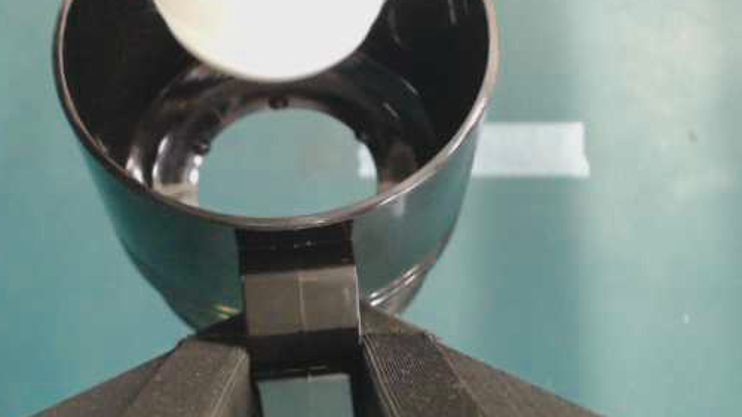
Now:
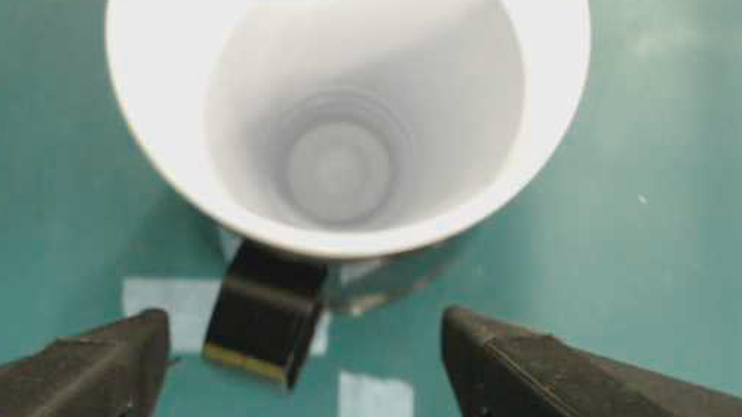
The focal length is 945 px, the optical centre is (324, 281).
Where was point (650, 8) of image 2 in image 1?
[685, 155]
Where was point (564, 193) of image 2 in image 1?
[618, 313]
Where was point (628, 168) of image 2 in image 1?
[671, 291]
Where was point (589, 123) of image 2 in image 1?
[637, 254]
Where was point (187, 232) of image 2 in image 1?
hidden
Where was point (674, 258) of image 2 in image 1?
[714, 367]
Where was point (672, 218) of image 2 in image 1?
[711, 333]
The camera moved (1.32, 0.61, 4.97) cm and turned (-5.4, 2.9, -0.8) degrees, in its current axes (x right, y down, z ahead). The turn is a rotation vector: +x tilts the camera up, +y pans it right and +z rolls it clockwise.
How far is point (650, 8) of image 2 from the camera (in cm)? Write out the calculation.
In image 1: (685, 155)
Lens distortion: small
Without the rotation = (685, 155) rotated by (5.4, -2.9, 0.8) degrees = (639, 71)
Shift in y = 71 − 8 = 63 px
Pixels from centre = 71 − 281 = -210 px
Depth = (focal length × move down − pixels from centre × move ahead) / shift = (945 × 0.61 − (-210) × 4.97) / 63 = (576.45 − (-1043.7)) / 63 = 1620.15 / 63 = 25.7 cm
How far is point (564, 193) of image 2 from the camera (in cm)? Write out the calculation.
In image 1: (618, 313)
Lens distortion: small
Without the rotation = (618, 313) rotated by (5.4, -2.9, 0.8) degrees = (567, 228)
Shift in y = 228 − 193 = 35 px
Pixels from centre = 228 − 281 = -53 px
Depth = (focal length × move down − pixels from centre × move ahead) / shift = (945 × 0.61 − (-53) × 4.97) / 35 = (576.45 − (-263.41)) / 35 = 839.86 / 35 = 24.0 cm
